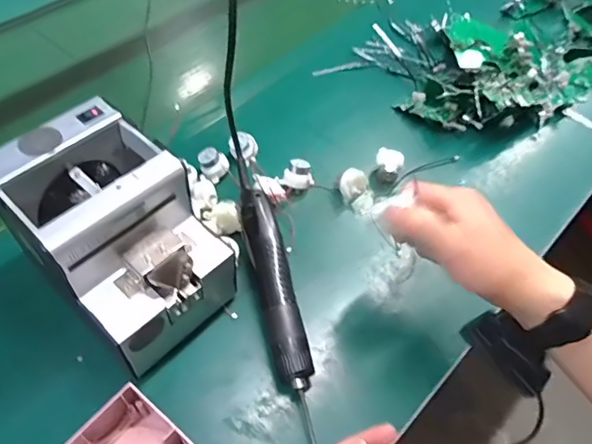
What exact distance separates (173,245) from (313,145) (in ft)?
1.856

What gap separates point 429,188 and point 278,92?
551 mm

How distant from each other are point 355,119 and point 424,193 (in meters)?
0.492

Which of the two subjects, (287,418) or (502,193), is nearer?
(287,418)

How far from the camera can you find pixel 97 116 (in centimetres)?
39.6

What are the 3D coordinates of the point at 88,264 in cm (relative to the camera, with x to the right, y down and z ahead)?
(-16.4, 3.3, 35.7)

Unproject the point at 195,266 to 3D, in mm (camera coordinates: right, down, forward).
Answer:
(-86, 38, 393)

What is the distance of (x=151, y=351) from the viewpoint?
41.1 centimetres

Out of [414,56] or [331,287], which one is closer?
[331,287]

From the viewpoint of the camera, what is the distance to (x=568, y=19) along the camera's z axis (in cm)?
78.4

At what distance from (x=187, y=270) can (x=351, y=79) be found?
570 millimetres

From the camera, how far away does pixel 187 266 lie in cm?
38.2

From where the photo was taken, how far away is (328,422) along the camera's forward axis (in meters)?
0.394

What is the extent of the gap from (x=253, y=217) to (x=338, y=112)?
1.502 feet

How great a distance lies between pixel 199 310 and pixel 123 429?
12.2 cm

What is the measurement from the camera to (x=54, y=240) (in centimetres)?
32.0

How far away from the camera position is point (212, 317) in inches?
17.59

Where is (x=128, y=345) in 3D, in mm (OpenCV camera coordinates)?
(-132, 97, 355)

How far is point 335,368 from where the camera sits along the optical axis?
17.03 inches

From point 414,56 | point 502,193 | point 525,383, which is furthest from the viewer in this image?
point 414,56

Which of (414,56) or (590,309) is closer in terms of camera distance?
(590,309)

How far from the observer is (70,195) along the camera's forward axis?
0.414m

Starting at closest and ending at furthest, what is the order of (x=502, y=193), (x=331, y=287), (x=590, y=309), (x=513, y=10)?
(x=590, y=309) < (x=331, y=287) < (x=502, y=193) < (x=513, y=10)
